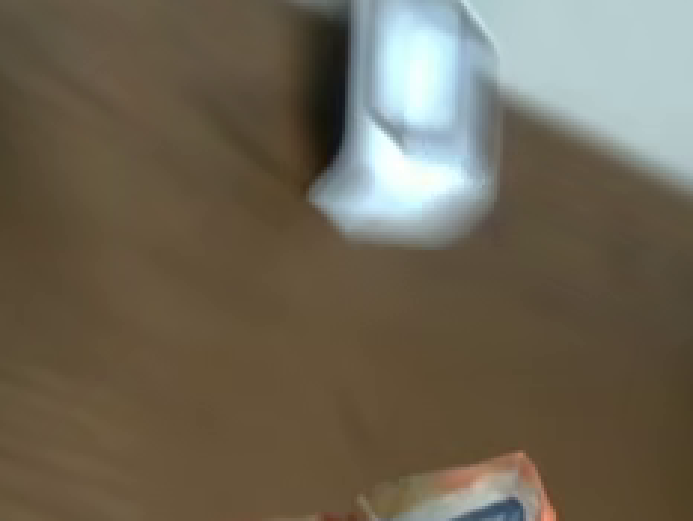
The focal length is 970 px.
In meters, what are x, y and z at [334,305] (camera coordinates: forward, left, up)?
(0.570, 0.007, -0.027)

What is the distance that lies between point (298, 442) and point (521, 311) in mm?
211

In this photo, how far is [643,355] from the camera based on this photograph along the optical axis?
72.1cm

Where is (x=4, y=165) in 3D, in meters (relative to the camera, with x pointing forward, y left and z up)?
(0.483, 0.171, 0.047)

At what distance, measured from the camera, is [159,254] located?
51.6 cm

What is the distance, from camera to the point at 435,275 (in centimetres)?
62.7

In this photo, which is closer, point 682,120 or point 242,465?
point 242,465

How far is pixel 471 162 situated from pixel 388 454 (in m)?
0.177

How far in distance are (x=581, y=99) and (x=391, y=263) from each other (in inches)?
7.33

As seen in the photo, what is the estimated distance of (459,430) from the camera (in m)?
0.593

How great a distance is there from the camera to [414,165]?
549mm

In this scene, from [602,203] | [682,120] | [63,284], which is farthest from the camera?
[602,203]

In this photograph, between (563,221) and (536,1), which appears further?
(563,221)

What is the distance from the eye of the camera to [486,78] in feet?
1.931

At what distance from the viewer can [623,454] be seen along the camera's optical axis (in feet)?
2.199

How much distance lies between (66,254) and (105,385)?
6.9 cm

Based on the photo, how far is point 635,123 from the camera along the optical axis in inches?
27.23

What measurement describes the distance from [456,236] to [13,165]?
293 mm

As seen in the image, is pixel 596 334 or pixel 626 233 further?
pixel 626 233

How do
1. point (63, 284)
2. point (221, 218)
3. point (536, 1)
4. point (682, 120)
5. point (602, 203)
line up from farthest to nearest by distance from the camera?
1. point (602, 203)
2. point (682, 120)
3. point (536, 1)
4. point (221, 218)
5. point (63, 284)

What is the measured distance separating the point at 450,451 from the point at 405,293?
10.1 cm

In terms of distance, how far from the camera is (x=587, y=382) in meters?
0.676

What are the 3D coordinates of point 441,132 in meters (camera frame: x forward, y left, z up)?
(0.560, -0.054, 0.073)
